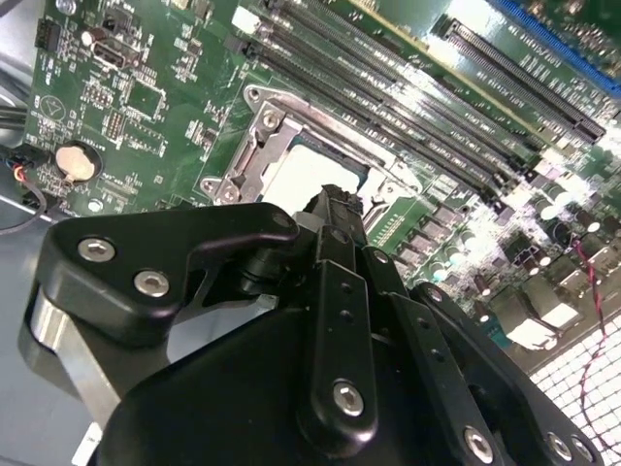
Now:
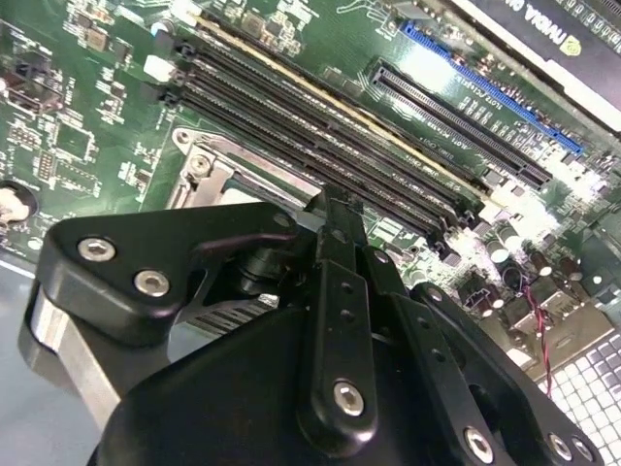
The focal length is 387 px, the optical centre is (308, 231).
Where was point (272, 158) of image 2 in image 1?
[337, 116]
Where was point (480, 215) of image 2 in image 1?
[536, 169]
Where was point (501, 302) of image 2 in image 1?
[548, 259]
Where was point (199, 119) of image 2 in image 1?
[270, 77]
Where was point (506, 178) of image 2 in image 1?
[558, 135]
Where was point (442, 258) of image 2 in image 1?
[498, 212]
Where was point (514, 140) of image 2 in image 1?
[569, 97]
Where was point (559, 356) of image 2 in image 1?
[608, 309]
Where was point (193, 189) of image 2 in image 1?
[259, 147]
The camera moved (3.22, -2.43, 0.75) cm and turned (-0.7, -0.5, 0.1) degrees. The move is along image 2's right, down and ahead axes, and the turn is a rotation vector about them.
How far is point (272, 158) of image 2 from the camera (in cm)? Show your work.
Same point in image 1: (337, 116)
Lens distortion: small
Without the rotation = (337, 116) rotated by (0.7, 0.5, -0.1) degrees = (340, 111)
Shift in x = 340 − 272 = 68 px
Pixels from centre = 340 − 308 = 32 px
Depth = (focal length × move right − pixels from centre × move ahead) / shift = (387 × 3.22 − 32 × 0.75) / 68 = (1246.14 − 24) / 68 = 1222.14 / 68 = 18.0 cm
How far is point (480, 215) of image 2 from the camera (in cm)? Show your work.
Same point in image 1: (536, 169)
Lens distortion: small
Without the rotation = (536, 169) rotated by (0.7, 0.5, -0.1) degrees = (541, 163)
Shift in x = 541 − 480 = 61 px
Pixels from centre = 541 − 308 = 233 px
Depth = (focal length × move right − pixels from centre × move ahead) / shift = (387 × 3.22 − 233 × 0.75) / 61 = (1246.14 − 174.75) / 61 = 1071.39 / 61 = 17.6 cm
